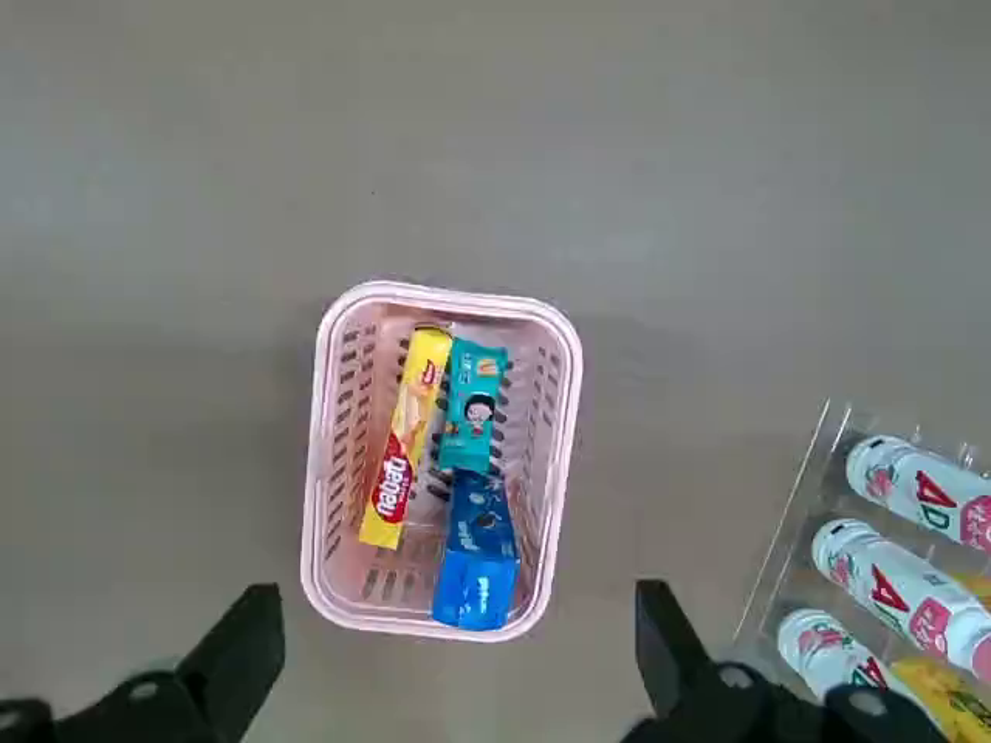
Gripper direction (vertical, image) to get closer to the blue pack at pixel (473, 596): down.
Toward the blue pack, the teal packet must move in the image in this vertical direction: down.
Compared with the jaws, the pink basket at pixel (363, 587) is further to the left in the image.
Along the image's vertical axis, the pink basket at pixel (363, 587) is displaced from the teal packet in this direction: down.
